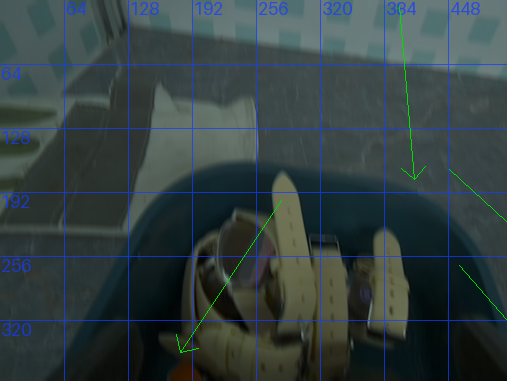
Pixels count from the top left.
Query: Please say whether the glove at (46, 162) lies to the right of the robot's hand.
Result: no
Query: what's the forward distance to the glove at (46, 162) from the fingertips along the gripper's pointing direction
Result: 0.156 m
